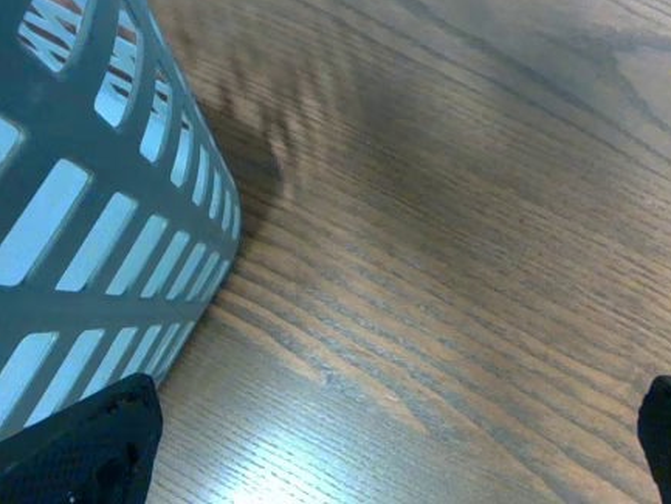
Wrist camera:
Along the camera's viewing axis, the grey basket at <70, 208> is 99 millimetres out.
The grey basket at <70, 208> lies to the gripper's left.
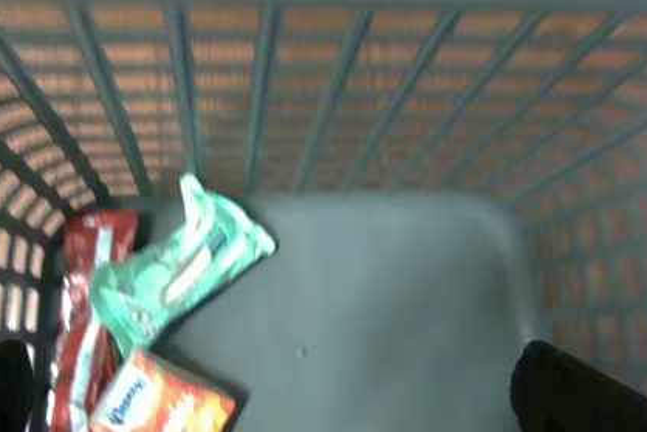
Along the camera's viewing axis, the green pack at <149, 288> is 320 millimetres out.
The green pack at <149, 288> lies to the gripper's left.
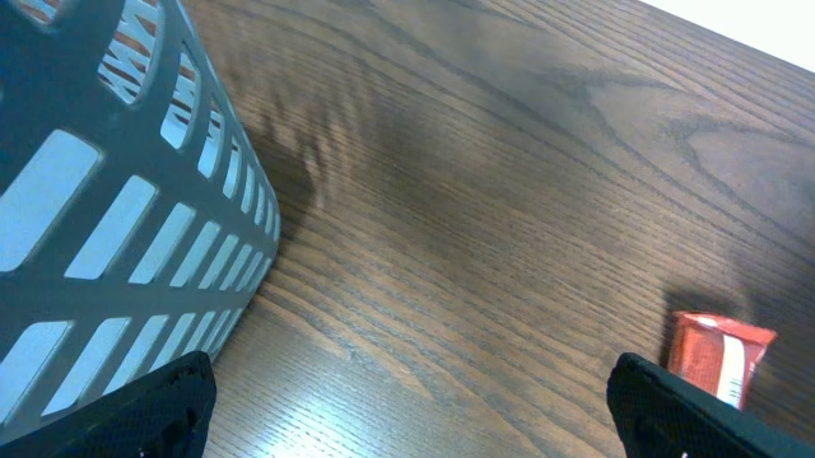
Along the camera's viewing axis, the orange wrapper at <720, 345> is 247 millimetres out.
The orange wrapper at <720, 345> lies to the gripper's right.
